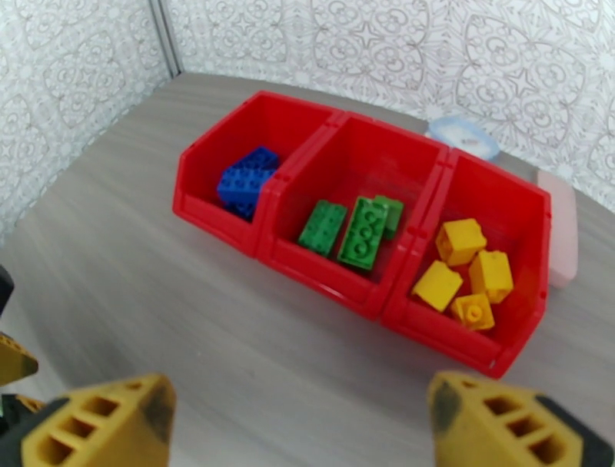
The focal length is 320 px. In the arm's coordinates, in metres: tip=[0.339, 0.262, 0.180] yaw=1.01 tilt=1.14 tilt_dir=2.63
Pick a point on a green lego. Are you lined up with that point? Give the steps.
Green lego: at (368, 221)
Where the gripper would land, going straight down: (329, 426)
Gap right in the picture ≈ 0.045 m
Gap up in the picture ≈ 0.177 m
Picture right, in the arm's axes = (cos(yaw), sin(yaw)) = (cos(1.01), sin(1.01)) = (0.532, 0.847)
Picture up, in the arm's axes = (-sin(yaw), cos(yaw)) = (-0.847, 0.532)
Move = gap right × picture right + gap up × picture up = 0.045 × (0.532, 0.847) + 0.177 × (-0.847, 0.532) = (-0.126, 0.132) m
Goal = tip + move = (0.339, 0.262) + (-0.126, 0.132) = (0.213, 0.394) m
Length of the move = √((-0.126)² + 0.132²) = 0.182 m
Lined up (within 0.02 m)? 0.182 ≥ 0.02, so no
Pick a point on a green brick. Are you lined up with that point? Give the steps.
Green brick: at (396, 207)
Where the gripper would land, going straight down: (329, 426)
Gap right in the picture ≈ 0.078 m
Gap up in the picture ≈ 0.205 m
Picture right, in the arm's axes = (cos(yaw), sin(yaw)) = (cos(1.01), sin(1.01)) = (0.532, 0.847)
Picture up, in the arm's axes = (-sin(yaw), cos(yaw)) = (-0.847, 0.532)
Move = gap right × picture right + gap up × picture up = 0.078 × (0.532, 0.847) + 0.205 × (-0.847, 0.532) = (-0.132, 0.175) m
Goal = tip + move = (0.339, 0.262) + (-0.132, 0.175) = (0.207, 0.437) m
Length of the move = √((-0.132)² + 0.175²) = 0.219 m
Lined up (within 0.02 m)? 0.219 ≥ 0.02, so no
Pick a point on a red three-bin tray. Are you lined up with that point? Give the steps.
Red three-bin tray: at (340, 156)
Where the gripper would land, going straight down: (329, 426)
Gap right in the picture ≈ 0.025 m
Gap up in the picture ≈ 0.260 m
Picture right, in the arm's axes = (cos(yaw), sin(yaw)) = (cos(1.01), sin(1.01)) = (0.532, 0.847)
Picture up, in the arm's axes = (-sin(yaw), cos(yaw)) = (-0.847, 0.532)
Move = gap right × picture right + gap up × picture up = 0.025 × (0.532, 0.847) + 0.260 × (-0.847, 0.532) = (-0.207, 0.159) m
Goal = tip + move = (0.339, 0.262) + (-0.207, 0.159) = (0.132, 0.421) m
Length of the move = √((-0.207)² + 0.159²) = 0.261 m
Lined up (within 0.02 m)? 0.261 ≥ 0.02, so no
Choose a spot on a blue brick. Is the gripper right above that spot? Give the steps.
Blue brick: at (240, 185)
Where the gripper would land, going straight down: (329, 426)
Gap right in the picture ≈ -0.079 m
Gap up in the picture ≈ 0.217 m
Picture right, in the arm's axes = (cos(yaw), sin(yaw)) = (cos(1.01), sin(1.01)) = (0.532, 0.847)
Picture up, in the arm's axes = (-sin(yaw), cos(yaw)) = (-0.847, 0.532)
Move = gap right × picture right + gap up × picture up = -0.079 × (0.532, 0.847) + 0.217 × (-0.847, 0.532) = (-0.226, 0.049) m
Goal = tip + move = (0.339, 0.262) + (-0.226, 0.049) = (0.113, 0.311) m
Length of the move = √((-0.226)² + 0.049²) = 0.231 m
Lined up (within 0.02 m)? 0.231 ≥ 0.02, so no
